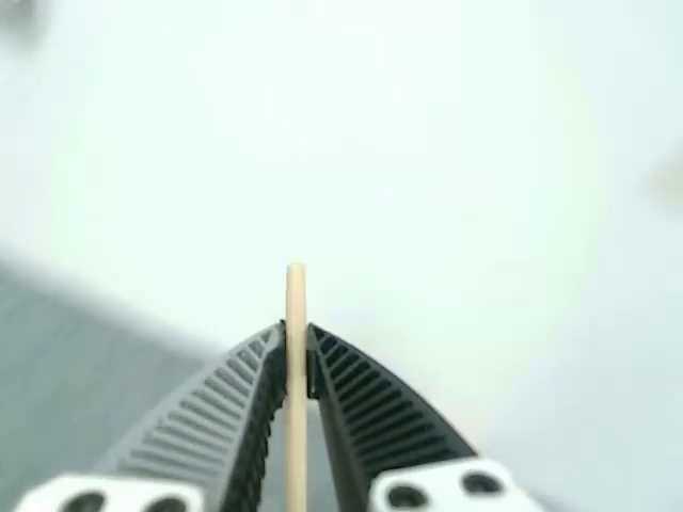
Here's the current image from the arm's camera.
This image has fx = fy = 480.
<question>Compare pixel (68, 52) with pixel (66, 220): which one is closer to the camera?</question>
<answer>Pixel (68, 52) is closer.</answer>
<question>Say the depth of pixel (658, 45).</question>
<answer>Roughly 30.0 cm.</answer>
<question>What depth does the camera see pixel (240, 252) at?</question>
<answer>46.0 cm from the camera.</answer>
